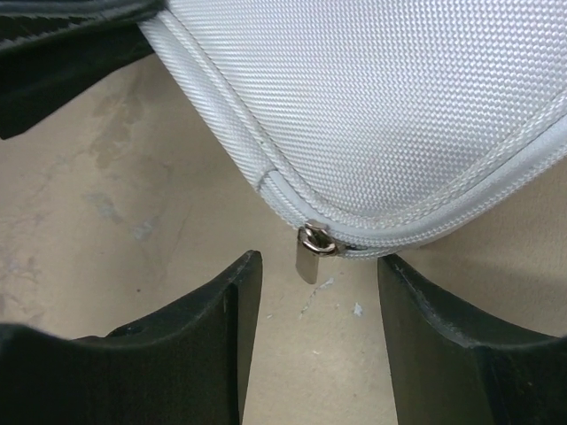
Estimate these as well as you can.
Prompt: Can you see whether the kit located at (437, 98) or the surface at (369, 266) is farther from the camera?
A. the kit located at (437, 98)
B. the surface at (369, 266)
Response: B

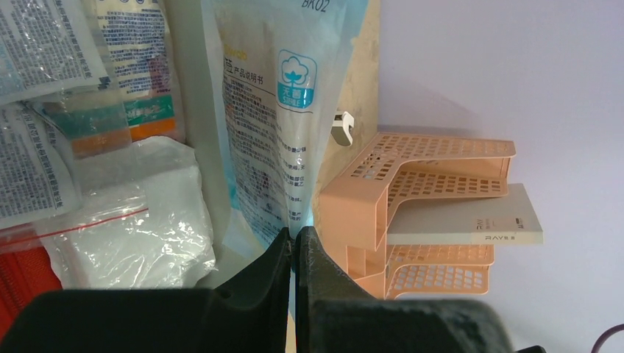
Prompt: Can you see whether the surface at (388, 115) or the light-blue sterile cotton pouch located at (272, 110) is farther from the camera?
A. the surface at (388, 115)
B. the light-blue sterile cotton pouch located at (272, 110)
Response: A

